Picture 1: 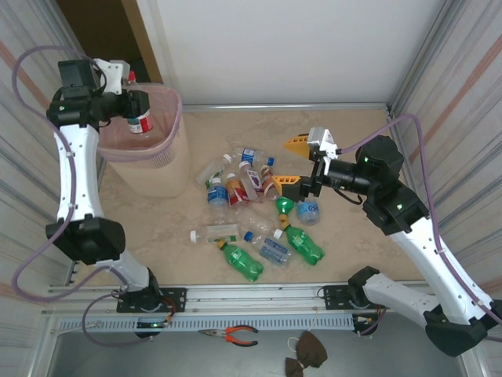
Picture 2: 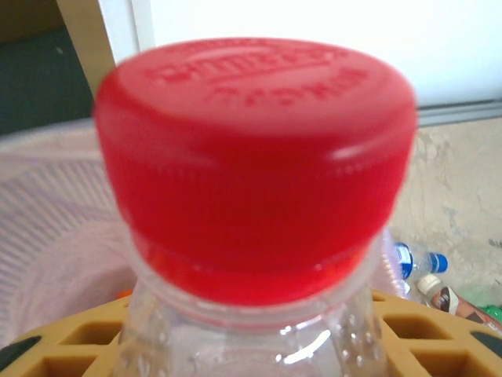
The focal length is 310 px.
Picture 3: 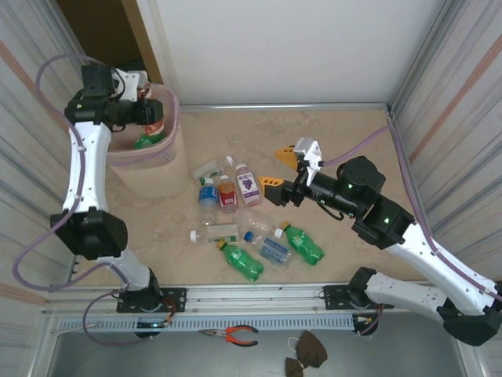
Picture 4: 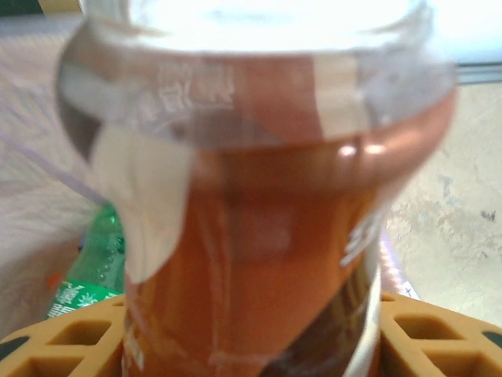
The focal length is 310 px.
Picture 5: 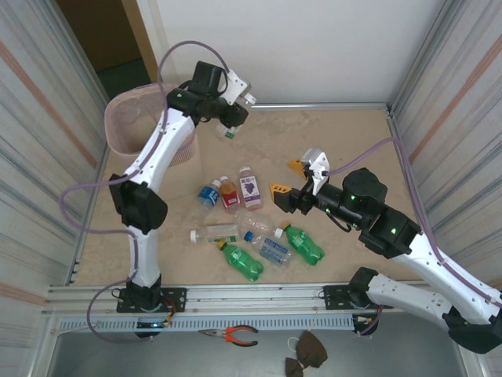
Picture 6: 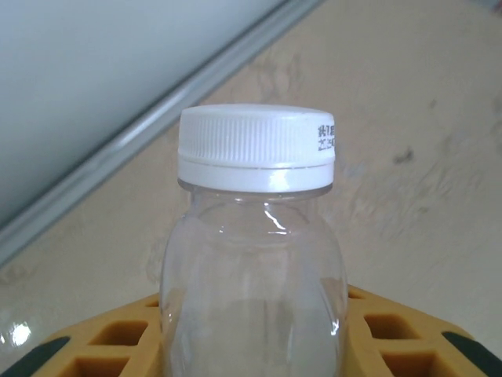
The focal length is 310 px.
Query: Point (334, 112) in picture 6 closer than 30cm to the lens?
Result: no
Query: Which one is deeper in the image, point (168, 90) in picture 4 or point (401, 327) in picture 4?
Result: point (168, 90) in picture 4
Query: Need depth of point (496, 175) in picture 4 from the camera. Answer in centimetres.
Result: 56.0
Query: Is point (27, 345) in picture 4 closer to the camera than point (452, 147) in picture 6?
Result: yes
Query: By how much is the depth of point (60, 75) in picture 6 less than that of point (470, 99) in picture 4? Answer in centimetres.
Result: 24.2
